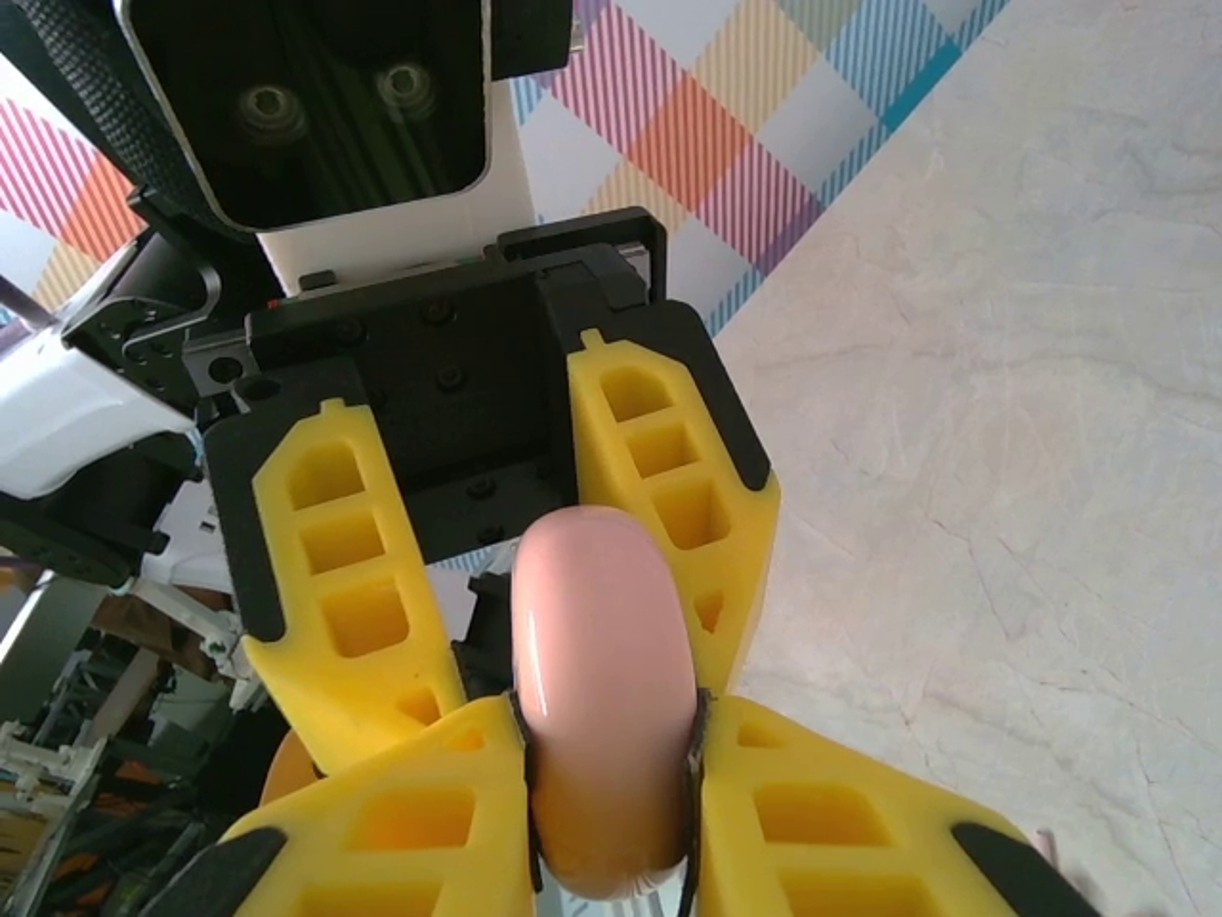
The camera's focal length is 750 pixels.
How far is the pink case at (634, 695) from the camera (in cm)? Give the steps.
True size ≈ 1.9 cm
Opposite edges: (521, 713), (697, 685)
Apparent size = √((697 − 521)² + (713 − 685)²) = 178 px
Distance from the camera = focal length × true size / apparent size = 750 × 1.9 / 178 = 8.0 cm
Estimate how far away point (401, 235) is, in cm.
14.3
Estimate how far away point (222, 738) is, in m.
3.272
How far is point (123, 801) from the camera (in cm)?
306.6
